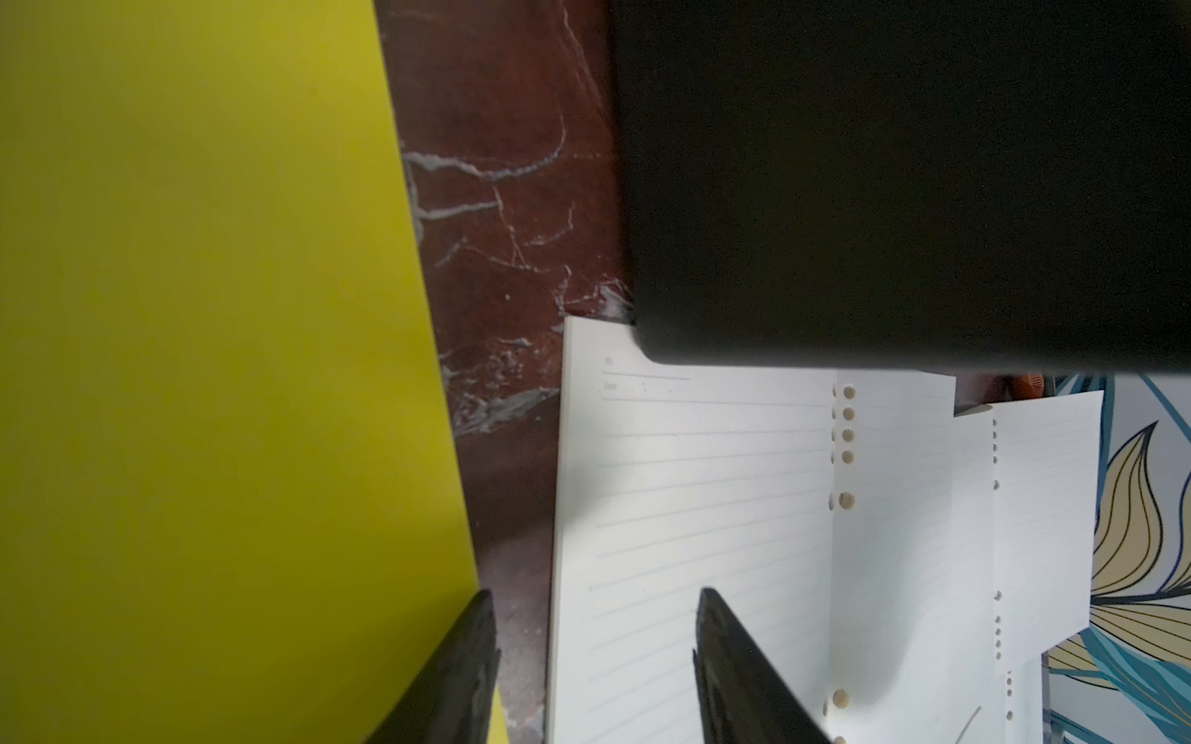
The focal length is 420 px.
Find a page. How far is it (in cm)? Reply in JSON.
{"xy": [1044, 432], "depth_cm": 35.4}
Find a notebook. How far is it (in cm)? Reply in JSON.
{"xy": [883, 525], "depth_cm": 22.0}
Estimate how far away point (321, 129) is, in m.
0.083
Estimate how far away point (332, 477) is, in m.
0.083
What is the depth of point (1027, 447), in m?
0.350
